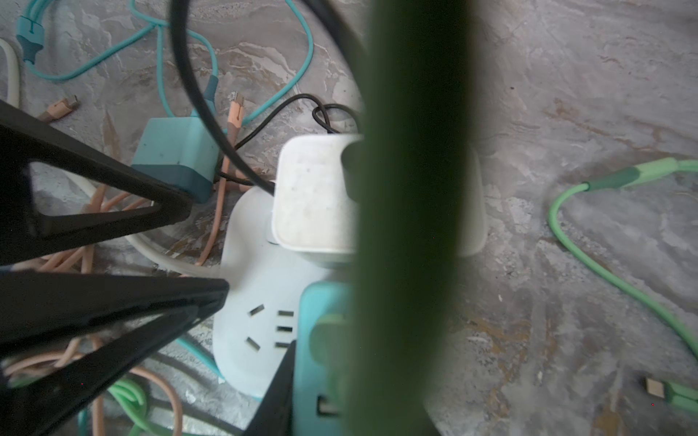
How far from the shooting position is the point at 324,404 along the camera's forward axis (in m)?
0.063

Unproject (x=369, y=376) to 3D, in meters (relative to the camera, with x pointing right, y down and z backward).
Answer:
(0.010, 0.041, -0.064)

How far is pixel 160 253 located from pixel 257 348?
0.098m

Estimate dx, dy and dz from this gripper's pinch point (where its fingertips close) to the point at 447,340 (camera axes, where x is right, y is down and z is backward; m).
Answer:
(0.063, 0.014, -0.037)

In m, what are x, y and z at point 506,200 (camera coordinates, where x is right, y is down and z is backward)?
(0.104, -0.007, -0.145)

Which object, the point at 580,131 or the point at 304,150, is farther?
the point at 580,131

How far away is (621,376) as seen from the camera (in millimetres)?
119

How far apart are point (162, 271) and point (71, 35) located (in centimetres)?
23.4

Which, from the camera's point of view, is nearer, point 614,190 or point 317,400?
point 317,400

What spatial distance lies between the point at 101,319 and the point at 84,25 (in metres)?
0.295

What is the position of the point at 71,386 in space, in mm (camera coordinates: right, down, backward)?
(-80, 50, -75)

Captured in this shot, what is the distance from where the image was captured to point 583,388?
0.120 metres

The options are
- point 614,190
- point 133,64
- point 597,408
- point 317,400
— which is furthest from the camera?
point 133,64

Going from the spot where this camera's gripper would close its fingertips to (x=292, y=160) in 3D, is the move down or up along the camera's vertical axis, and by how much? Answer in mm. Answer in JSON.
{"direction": "up", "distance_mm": 65}

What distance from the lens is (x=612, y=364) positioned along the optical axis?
0.121 m

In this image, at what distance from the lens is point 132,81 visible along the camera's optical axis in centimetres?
20.0

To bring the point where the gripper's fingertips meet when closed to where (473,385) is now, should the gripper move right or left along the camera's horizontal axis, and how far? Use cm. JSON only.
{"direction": "right", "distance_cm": 7.4}

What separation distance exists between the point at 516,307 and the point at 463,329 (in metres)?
0.030

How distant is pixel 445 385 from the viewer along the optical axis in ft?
0.413

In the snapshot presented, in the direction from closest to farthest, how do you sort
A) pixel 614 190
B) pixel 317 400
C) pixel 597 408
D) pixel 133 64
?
pixel 317 400 < pixel 597 408 < pixel 614 190 < pixel 133 64

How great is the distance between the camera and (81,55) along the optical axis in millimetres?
213

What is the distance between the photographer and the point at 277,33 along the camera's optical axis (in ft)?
0.640

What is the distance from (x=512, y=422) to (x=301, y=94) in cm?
21.3

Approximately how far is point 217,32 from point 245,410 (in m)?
0.254

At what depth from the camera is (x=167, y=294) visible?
8.1 cm

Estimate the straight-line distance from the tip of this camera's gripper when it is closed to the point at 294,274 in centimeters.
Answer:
3.6

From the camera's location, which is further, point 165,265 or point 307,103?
point 307,103
